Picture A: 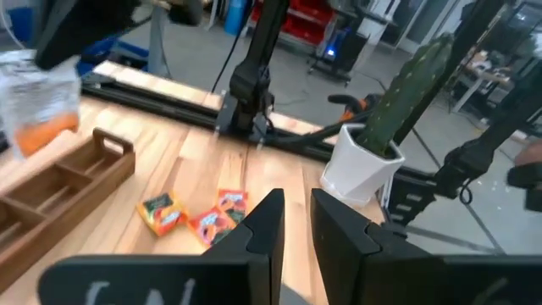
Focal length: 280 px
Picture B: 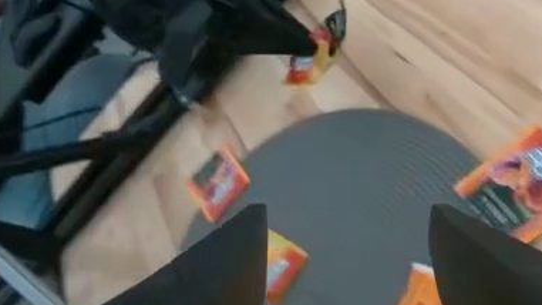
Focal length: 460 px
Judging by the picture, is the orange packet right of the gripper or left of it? right
